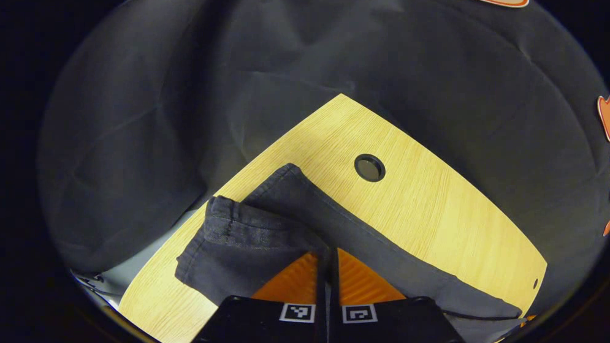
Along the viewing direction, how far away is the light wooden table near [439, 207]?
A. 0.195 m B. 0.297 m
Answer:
B
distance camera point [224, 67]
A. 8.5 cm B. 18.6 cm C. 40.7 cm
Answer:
C
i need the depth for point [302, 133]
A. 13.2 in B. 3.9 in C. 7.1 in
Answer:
A
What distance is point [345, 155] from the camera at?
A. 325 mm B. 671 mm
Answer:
A
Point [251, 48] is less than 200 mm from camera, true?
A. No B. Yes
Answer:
A
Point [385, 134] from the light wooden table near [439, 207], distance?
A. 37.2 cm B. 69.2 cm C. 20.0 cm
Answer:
C
